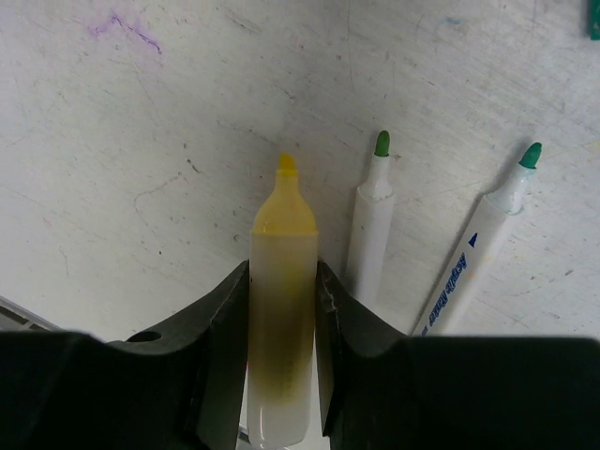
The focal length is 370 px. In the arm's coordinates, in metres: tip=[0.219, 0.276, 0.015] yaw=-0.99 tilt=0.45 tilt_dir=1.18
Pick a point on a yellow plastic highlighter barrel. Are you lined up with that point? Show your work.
Yellow plastic highlighter barrel: pixel (284, 244)
Going straight down, the gripper lands at: (284, 271)
Gap right in the image ~ 0.004 m
Gap up in the image ~ 0.021 m
Image right, in the arm's axes = (cos(yaw), sin(yaw)) = (cos(-0.99), sin(-0.99)) = (0.549, -0.836)
Image up, in the arm's axes = (-sin(yaw), cos(yaw)) = (0.836, 0.549)
Move = gap right * image right + gap up * image up = 0.004 * (0.549, -0.836) + 0.021 * (0.836, 0.549) = (0.020, 0.008) m
New position = tip + move = (0.219, 0.276) + (0.020, 0.008) = (0.239, 0.284) m
Distance to move = sqrt(0.020**2 + 0.008**2) = 0.022 m
Lined up (within 0.02 m)? 0.022 >= 0.02, so no
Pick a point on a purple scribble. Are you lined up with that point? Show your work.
Purple scribble: pixel (113, 19)
Going straight down, the gripper lands at: (284, 271)
Gap right in the image ~ -0.056 m
Gap up in the image ~ 0.089 m
Image right, in the arm's axes = (cos(yaw), sin(yaw)) = (cos(-0.99), sin(-0.99)) = (0.549, -0.836)
Image up, in the arm's axes = (-sin(yaw), cos(yaw)) = (0.836, 0.549)
Move = gap right * image right + gap up * image up = -0.056 * (0.549, -0.836) + 0.089 * (0.836, 0.549) = (0.044, 0.096) m
New position = tip + move = (0.219, 0.276) + (0.044, 0.096) = (0.263, 0.372) m
Distance to move = sqrt(0.044**2 + 0.096**2) = 0.106 m
Lined up (within 0.02 m)? 0.106 >= 0.02, so no
